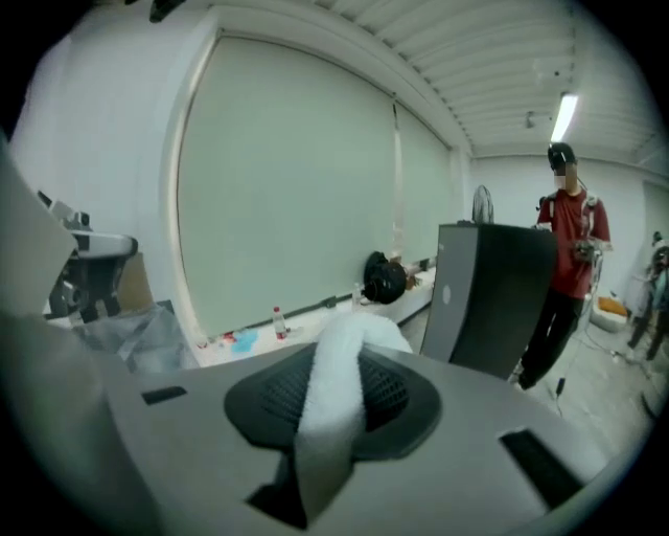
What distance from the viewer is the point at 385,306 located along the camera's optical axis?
4.134ft

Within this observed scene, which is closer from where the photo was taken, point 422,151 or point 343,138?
point 343,138

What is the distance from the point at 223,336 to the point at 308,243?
0.817 metres

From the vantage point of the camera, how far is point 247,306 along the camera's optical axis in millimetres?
843

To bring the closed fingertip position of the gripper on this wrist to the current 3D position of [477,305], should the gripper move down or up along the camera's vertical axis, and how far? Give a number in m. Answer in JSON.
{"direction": "down", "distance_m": 0.074}

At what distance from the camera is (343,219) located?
3.810ft

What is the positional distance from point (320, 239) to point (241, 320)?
72.4 centimetres

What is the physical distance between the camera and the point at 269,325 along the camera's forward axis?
991mm

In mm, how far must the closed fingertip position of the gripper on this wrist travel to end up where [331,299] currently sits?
1139

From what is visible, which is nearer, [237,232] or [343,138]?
[237,232]

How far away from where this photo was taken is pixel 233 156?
2.144ft

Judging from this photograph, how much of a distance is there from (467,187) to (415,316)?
2.597 metres

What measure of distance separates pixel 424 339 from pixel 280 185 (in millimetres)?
1252

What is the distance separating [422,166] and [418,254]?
3.735 feet

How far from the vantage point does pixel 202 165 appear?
0.571 meters

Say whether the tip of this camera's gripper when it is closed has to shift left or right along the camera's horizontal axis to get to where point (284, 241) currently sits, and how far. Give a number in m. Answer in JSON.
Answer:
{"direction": "left", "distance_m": 0.296}

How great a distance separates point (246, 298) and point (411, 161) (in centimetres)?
207.3

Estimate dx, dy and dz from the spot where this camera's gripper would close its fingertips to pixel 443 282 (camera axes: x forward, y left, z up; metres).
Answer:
(0.522, -0.500, -0.022)

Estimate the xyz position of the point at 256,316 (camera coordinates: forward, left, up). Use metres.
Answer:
(0.886, 0.478, -0.314)

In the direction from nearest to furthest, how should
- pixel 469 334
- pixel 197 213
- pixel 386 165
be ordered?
pixel 469 334 → pixel 197 213 → pixel 386 165

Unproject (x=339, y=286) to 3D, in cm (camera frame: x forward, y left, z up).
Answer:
(126.2, -3.7, -16.8)

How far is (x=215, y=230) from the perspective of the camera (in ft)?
2.245

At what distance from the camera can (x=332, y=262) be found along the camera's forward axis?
1.182m

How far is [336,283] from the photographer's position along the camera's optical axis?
1239 millimetres

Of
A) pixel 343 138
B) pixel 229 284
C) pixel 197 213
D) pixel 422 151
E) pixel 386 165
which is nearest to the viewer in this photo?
pixel 197 213

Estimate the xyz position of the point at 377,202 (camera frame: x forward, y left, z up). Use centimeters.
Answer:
(134.2, -39.0, 56.7)

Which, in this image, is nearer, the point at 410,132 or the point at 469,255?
the point at 469,255
